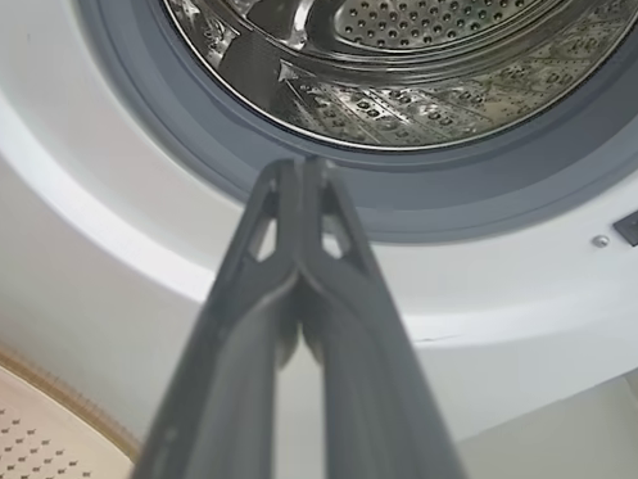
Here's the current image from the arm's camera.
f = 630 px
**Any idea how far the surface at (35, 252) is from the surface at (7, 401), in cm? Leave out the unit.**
10.2

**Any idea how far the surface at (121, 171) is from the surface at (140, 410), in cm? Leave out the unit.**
23.7

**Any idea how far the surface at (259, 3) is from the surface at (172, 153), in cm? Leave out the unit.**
38.8

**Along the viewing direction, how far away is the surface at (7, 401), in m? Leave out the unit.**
0.441

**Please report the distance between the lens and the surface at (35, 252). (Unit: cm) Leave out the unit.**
42.9

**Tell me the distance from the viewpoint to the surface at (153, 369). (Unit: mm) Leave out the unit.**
504

